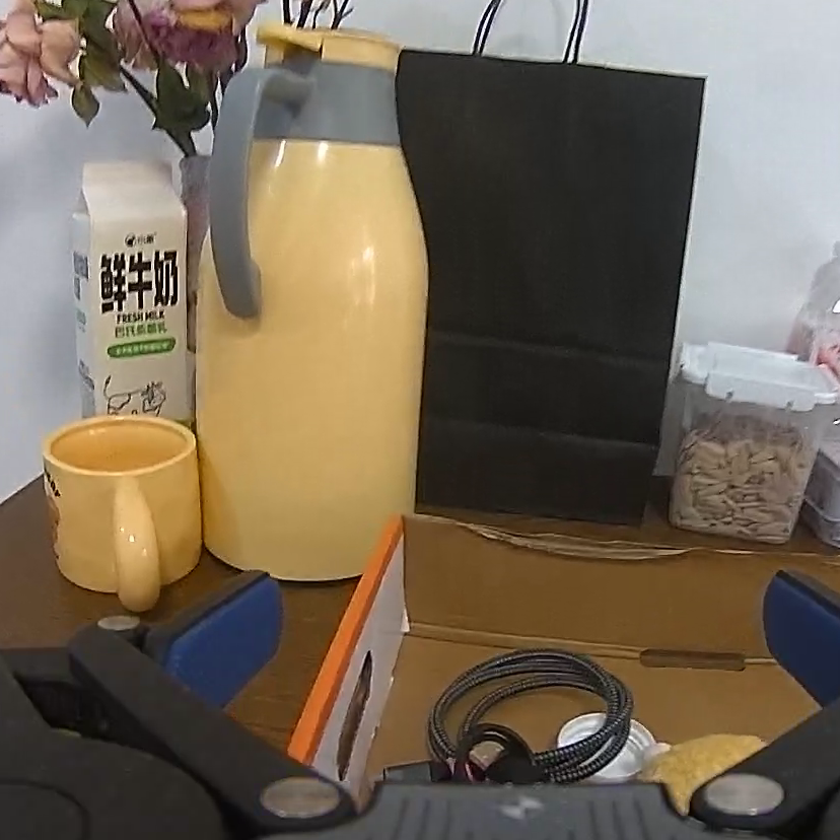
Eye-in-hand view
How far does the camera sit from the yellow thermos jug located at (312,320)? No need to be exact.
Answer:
39 cm.
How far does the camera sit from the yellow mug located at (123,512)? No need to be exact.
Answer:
34 cm.
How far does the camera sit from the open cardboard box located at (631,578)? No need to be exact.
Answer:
38 cm.
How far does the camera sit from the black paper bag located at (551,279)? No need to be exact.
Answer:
53 cm.
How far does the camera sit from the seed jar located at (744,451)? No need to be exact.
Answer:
54 cm.
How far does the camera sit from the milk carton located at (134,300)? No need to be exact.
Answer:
47 cm.
